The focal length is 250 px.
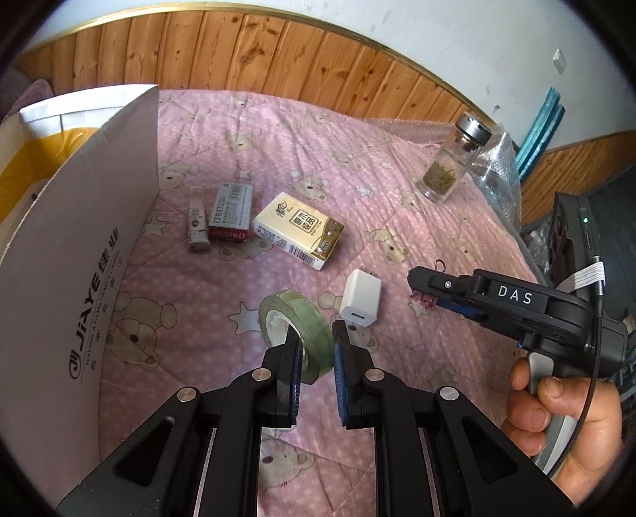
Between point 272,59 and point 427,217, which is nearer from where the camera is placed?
point 427,217

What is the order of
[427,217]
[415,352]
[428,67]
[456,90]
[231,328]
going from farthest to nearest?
1. [456,90]
2. [428,67]
3. [427,217]
4. [415,352]
5. [231,328]

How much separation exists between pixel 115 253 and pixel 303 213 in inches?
6.71

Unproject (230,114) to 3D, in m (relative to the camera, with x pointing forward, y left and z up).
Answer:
(0.379, 0.158, 0.279)

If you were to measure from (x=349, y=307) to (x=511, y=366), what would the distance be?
10.99 inches

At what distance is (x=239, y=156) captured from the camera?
301mm

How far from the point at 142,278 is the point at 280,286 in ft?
0.393

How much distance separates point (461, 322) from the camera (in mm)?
255

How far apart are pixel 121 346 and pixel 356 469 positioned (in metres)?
0.194

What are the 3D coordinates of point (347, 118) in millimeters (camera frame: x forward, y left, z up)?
(539, -82, 366)

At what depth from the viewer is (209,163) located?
0.894 ft

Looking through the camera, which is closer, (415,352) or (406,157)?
(415,352)

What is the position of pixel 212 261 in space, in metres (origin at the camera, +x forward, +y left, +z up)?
(0.198, 0.088, 0.002)

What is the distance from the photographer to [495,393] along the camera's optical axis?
0.208 metres

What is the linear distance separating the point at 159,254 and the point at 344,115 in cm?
56.8

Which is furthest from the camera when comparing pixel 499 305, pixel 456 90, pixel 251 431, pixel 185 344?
pixel 456 90

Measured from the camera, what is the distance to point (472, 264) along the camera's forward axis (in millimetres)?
342

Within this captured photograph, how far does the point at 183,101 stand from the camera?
14.44 inches

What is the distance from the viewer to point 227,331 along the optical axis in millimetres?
169

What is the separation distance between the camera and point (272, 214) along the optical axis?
221mm

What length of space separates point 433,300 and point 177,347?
203 mm

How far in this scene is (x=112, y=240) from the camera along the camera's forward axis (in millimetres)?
124

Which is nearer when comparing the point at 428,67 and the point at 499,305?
the point at 499,305
